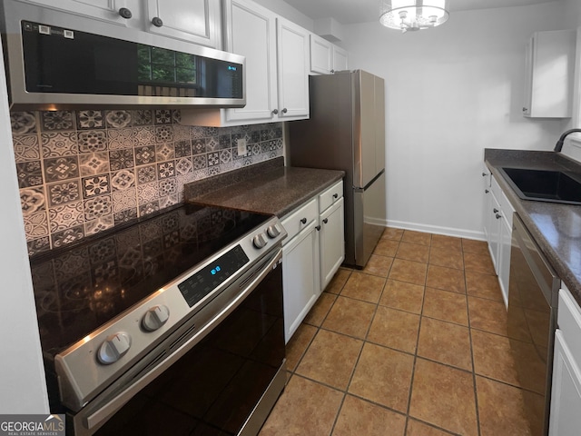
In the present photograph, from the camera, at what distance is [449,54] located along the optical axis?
353 centimetres

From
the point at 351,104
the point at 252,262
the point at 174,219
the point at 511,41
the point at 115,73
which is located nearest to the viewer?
the point at 115,73

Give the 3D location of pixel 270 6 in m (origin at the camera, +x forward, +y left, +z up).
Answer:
(2.84, 0.15, 1.62)

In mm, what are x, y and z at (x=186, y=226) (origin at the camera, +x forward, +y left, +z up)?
(1589, 446, -37)

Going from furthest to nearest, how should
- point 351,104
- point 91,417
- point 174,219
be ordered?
point 351,104, point 174,219, point 91,417

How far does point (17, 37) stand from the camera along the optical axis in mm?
899

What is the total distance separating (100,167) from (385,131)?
10.00 ft

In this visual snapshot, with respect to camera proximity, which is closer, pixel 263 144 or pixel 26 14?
pixel 26 14

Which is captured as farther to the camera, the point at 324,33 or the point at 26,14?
the point at 324,33

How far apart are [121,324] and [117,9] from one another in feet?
3.29

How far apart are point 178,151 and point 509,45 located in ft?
10.2

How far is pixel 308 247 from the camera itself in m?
2.20

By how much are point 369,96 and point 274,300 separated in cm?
209

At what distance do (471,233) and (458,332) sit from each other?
1.86 m

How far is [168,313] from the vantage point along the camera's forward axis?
97 cm

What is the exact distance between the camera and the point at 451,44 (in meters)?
3.50

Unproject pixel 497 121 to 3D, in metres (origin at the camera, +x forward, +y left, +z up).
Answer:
(3.46, -1.93, 0.91)

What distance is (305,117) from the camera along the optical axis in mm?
2801

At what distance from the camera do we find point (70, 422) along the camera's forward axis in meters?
0.75

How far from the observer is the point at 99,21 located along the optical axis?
1094 mm

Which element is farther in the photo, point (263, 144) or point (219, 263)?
point (263, 144)

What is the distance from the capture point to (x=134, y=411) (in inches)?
35.3

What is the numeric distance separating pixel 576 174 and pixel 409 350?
1.67 meters
